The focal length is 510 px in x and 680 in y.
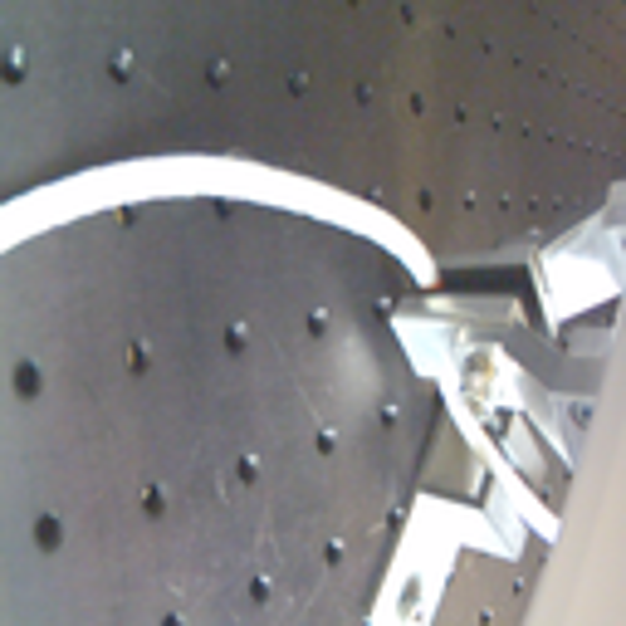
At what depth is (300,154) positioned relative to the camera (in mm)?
136

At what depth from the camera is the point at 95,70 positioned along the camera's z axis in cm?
10.3

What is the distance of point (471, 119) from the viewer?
0.185 meters

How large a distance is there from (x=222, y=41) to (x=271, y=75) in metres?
0.015

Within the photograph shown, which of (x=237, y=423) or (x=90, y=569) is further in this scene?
(x=237, y=423)

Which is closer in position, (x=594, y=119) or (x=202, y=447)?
(x=202, y=447)

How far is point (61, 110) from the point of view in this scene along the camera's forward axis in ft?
0.325

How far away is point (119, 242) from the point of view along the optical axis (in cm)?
10.7

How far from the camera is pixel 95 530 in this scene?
0.334 ft

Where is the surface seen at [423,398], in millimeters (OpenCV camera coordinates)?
(37, 21, 164)

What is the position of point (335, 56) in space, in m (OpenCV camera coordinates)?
(0.008, -0.057, 0.145)

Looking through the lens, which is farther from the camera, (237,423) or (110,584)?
(237,423)

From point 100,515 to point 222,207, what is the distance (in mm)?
62

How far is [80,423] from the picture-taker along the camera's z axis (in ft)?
0.331

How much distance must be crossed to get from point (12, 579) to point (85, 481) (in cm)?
2.3

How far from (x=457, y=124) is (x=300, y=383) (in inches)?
3.84

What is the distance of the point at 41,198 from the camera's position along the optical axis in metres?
0.090
